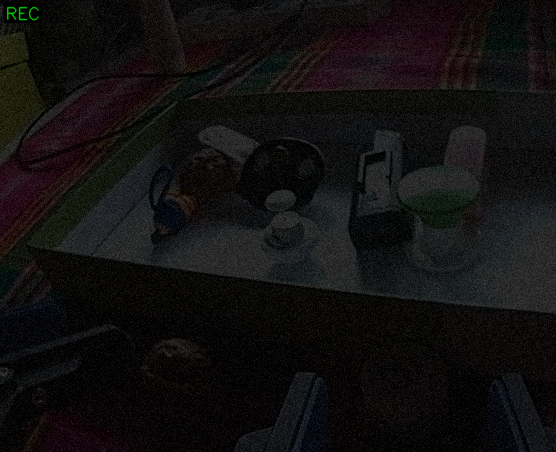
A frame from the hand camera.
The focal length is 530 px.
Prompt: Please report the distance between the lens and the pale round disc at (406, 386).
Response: approx. 15.0 centimeters

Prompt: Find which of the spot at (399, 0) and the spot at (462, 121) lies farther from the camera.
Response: the spot at (399, 0)

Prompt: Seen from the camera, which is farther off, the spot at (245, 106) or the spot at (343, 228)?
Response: the spot at (245, 106)

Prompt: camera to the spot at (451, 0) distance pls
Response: approx. 51.4 centimeters

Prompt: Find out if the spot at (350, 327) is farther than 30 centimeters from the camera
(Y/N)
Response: N

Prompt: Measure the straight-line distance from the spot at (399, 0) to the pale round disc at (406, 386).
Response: approx. 51.1 centimeters

